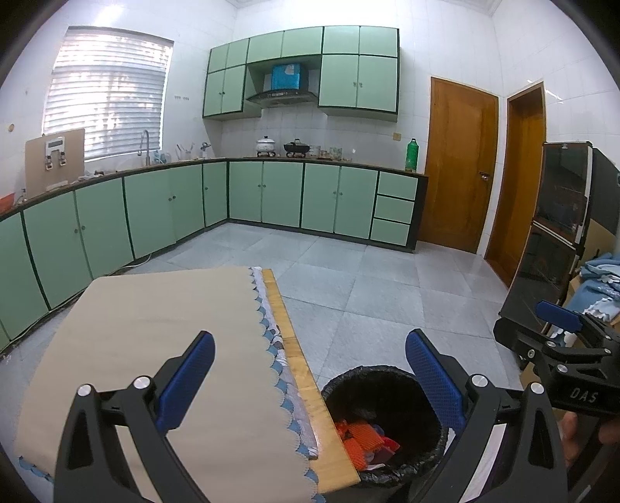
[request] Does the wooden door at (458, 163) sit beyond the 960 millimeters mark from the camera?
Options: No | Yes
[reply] Yes
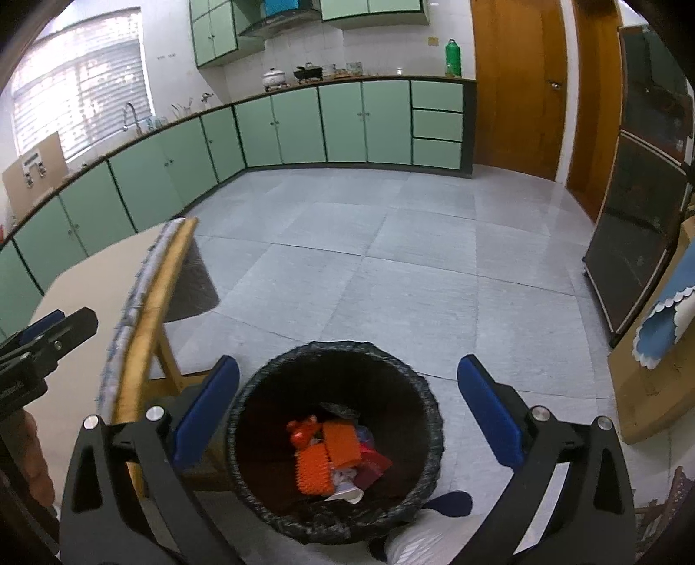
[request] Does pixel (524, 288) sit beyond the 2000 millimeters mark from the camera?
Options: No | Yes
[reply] No
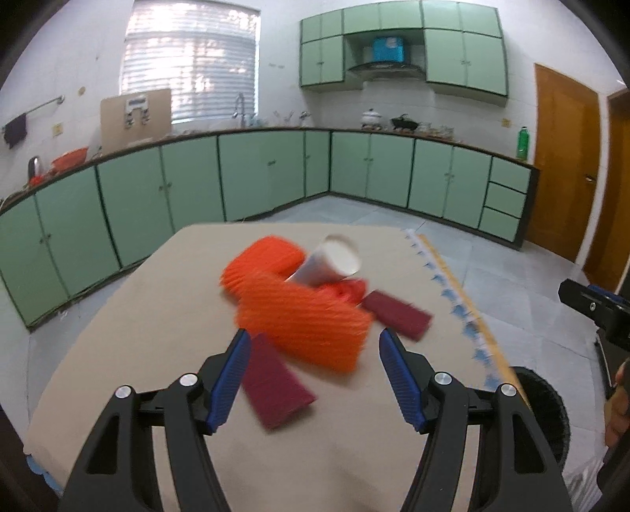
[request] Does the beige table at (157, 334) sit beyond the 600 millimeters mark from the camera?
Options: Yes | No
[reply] No
